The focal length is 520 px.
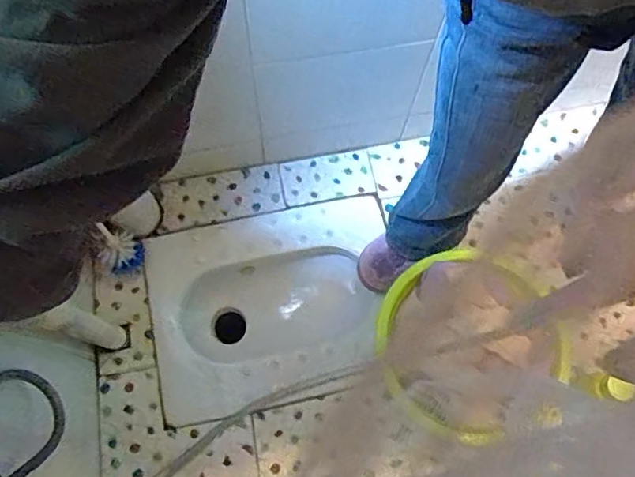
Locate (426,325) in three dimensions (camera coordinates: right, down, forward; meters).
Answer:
(0.209, 0.167, 1.001)

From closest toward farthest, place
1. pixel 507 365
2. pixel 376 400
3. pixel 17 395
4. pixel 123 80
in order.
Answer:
1. pixel 123 80
2. pixel 17 395
3. pixel 507 365
4. pixel 376 400

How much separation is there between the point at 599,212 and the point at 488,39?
829mm

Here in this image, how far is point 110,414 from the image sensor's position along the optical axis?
41.20 inches

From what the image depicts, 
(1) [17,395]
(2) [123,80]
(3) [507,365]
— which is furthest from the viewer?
(3) [507,365]

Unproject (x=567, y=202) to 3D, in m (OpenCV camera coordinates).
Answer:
(0.579, -0.083, 1.213)

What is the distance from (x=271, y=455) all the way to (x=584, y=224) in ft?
2.790

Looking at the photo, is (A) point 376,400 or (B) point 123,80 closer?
(B) point 123,80

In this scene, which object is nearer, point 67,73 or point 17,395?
point 67,73

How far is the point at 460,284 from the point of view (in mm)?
1019

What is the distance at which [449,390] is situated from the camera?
3.137 ft

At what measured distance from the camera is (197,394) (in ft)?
3.557

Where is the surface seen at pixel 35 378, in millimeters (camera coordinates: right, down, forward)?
(-394, 196, 734)

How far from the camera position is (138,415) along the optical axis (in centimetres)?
104.9

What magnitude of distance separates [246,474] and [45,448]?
0.425 metres

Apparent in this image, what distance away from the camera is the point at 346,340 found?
110.6cm

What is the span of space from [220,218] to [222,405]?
406 millimetres

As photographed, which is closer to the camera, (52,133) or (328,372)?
(52,133)

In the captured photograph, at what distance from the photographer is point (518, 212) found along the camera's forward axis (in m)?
1.204

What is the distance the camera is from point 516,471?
0.976m

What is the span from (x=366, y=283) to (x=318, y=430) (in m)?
0.319

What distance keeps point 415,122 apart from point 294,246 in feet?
1.293

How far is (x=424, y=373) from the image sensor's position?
969 millimetres
